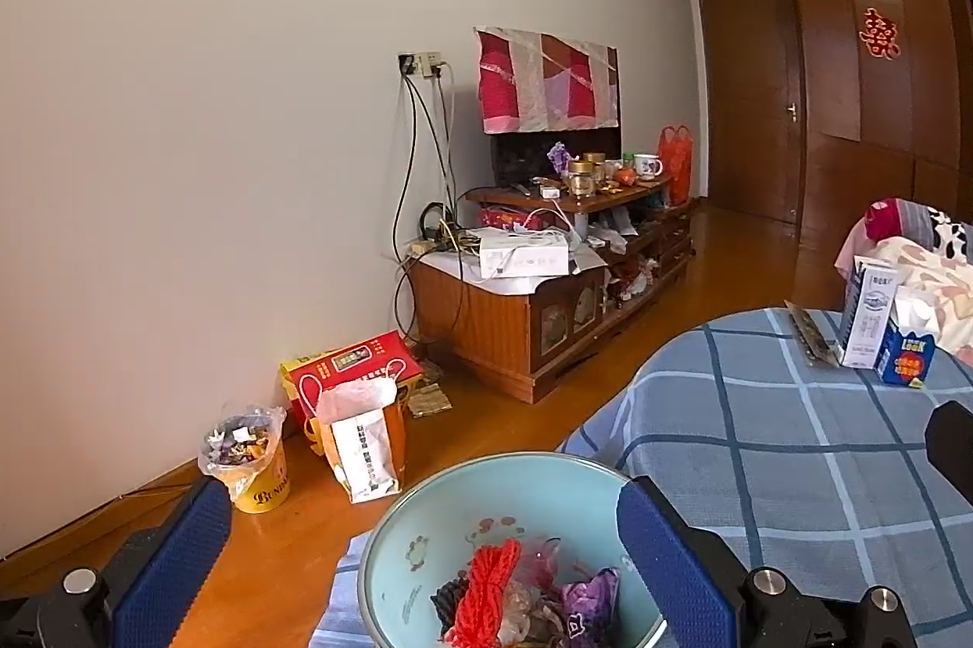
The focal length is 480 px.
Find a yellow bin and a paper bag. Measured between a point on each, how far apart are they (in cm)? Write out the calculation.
Yellow bin: at (268, 490), depth ≈ 112.2 cm
Paper bag: at (359, 413), depth ≈ 109.6 cm
Offset across the image ≈ 31.5 cm
Depth offset = 112.2 - 109.6 = 2.6 cm
Straight-line distance = √(offset across the image² + depth offset²) = √(31.5² + 2.6²) = 31.6 cm
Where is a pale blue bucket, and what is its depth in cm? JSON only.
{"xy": [485, 501], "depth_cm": 40.5}
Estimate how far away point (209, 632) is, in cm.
83.7
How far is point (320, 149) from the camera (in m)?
1.268
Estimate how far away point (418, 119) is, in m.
1.449
